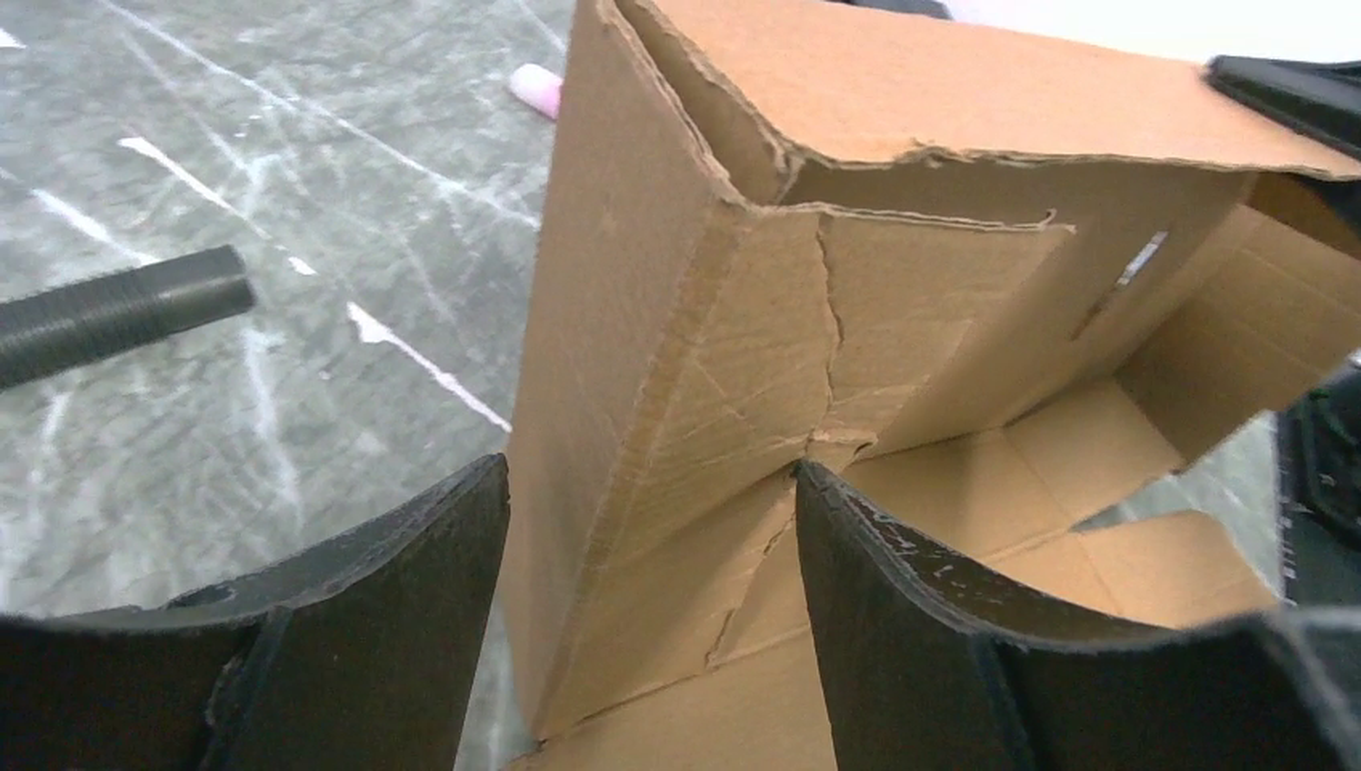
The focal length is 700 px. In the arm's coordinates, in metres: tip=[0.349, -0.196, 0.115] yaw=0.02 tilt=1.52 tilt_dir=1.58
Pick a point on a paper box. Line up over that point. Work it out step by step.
Paper box: pixel (918, 269)
Spot straight below the gripper: (650, 471)
Error right in the image ~ 0.022 m
Error up in the image ~ 0.003 m
Image right, in the arm's axes = (cos(yaw), sin(yaw)) = (cos(0.02), sin(0.02)) = (1.000, 0.020)
Image up, in the arm's axes = (-sin(yaw), cos(yaw)) = (-0.020, 1.000)
Move = error right * image right + error up * image up = 0.022 * (1.000, 0.020) + 0.003 * (-0.020, 1.000) = (0.022, 0.003) m
New position = tip + move = (0.349, -0.196) + (0.022, 0.003) = (0.371, -0.193) m
Length of the move = sqrt(0.022**2 + 0.003**2) = 0.022 m
Lined up to begin with (within 0.02 m)? 0.022 >= 0.02, so no
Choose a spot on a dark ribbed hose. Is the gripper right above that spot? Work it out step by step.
Dark ribbed hose: pixel (92, 320)
Spot straight below the gripper: (650, 471)
Error right in the image ~ -0.159 m
Error up in the image ~ 0.065 m
Image right, in the arm's axes = (cos(yaw), sin(yaw)) = (cos(0.02), sin(0.02)) = (1.000, 0.020)
Image up, in the arm's axes = (-sin(yaw), cos(yaw)) = (-0.020, 1.000)
Move = error right * image right + error up * image up = -0.159 * (1.000, 0.020) + 0.065 * (-0.020, 1.000) = (-0.160, 0.062) m
New position = tip + move = (0.349, -0.196) + (-0.160, 0.062) = (0.189, -0.134) m
Length of the move = sqrt((-0.160)**2 + 0.062**2) = 0.172 m
Lined up (within 0.02 m)? 0.172 >= 0.02, so no
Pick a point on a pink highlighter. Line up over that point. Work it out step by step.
Pink highlighter: pixel (536, 87)
Spot straight below the gripper: (650, 471)
Error right in the image ~ -0.049 m
Error up in the image ~ 0.264 m
Image right, in the arm's axes = (cos(yaw), sin(yaw)) = (cos(0.02), sin(0.02)) = (1.000, 0.020)
Image up, in the arm's axes = (-sin(yaw), cos(yaw)) = (-0.020, 1.000)
Move = error right * image right + error up * image up = -0.049 * (1.000, 0.020) + 0.264 * (-0.020, 1.000) = (-0.054, 0.263) m
New position = tip + move = (0.349, -0.196) + (-0.054, 0.263) = (0.295, 0.067) m
Length of the move = sqrt((-0.054)**2 + 0.263**2) = 0.268 m
Lined up to begin with (within 0.02 m)? 0.268 >= 0.02, so no
